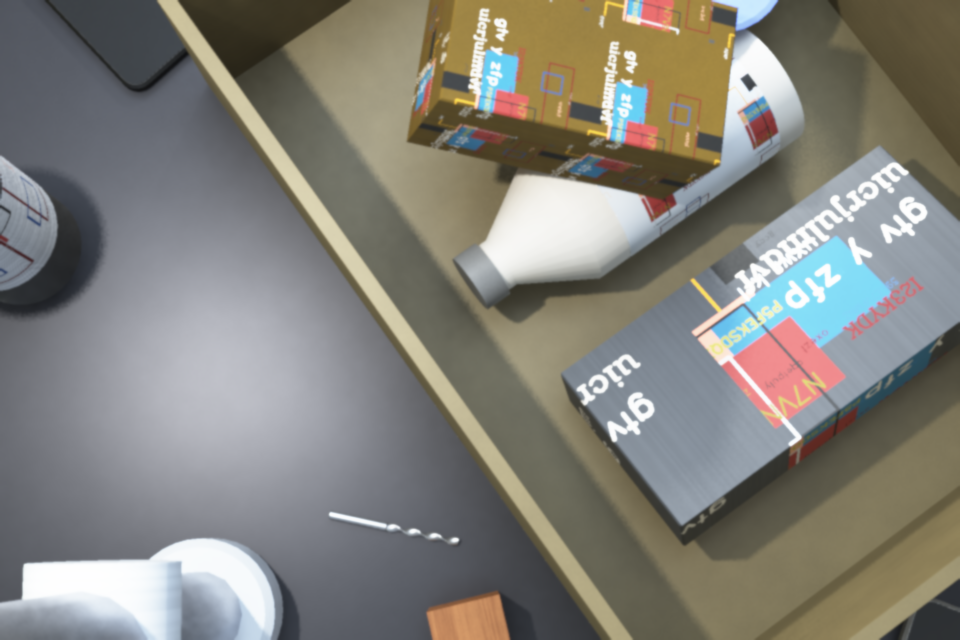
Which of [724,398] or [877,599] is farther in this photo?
[724,398]

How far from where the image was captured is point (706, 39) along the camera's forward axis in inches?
22.06

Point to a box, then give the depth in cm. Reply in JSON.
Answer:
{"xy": [777, 344], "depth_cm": 61.5}

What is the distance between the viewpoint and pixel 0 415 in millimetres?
663

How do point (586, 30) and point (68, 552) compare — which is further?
point (68, 552)

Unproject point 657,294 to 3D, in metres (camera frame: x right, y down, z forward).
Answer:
(0.091, -0.013, 0.670)

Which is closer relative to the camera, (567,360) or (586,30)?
(586,30)

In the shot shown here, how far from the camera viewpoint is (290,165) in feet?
1.835

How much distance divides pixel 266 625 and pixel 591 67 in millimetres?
296

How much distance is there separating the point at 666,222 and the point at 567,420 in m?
0.112

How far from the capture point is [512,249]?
62.2cm

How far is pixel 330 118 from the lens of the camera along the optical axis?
684 mm

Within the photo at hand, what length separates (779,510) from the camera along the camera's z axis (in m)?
0.654

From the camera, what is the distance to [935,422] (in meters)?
0.661

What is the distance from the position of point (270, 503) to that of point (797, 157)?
32.3 cm

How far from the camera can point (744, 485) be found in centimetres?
60.0

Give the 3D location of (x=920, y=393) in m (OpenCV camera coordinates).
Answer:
(0.223, 0.037, 0.663)

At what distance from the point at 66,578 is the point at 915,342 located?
384 mm
